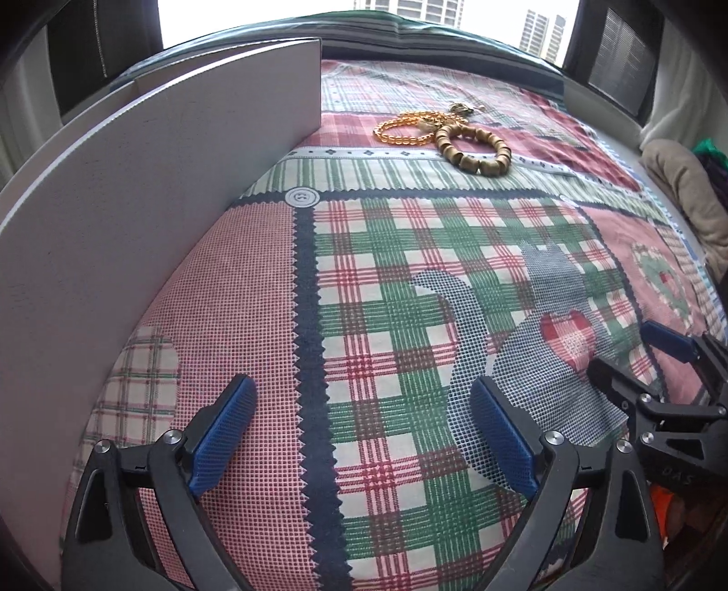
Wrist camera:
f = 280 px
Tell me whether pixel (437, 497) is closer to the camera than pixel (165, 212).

Yes.

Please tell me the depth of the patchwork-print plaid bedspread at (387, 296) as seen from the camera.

About 14.3 centimeters.

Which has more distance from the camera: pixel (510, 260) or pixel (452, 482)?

Pixel (510, 260).

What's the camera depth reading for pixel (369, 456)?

About 9.6 centimeters.

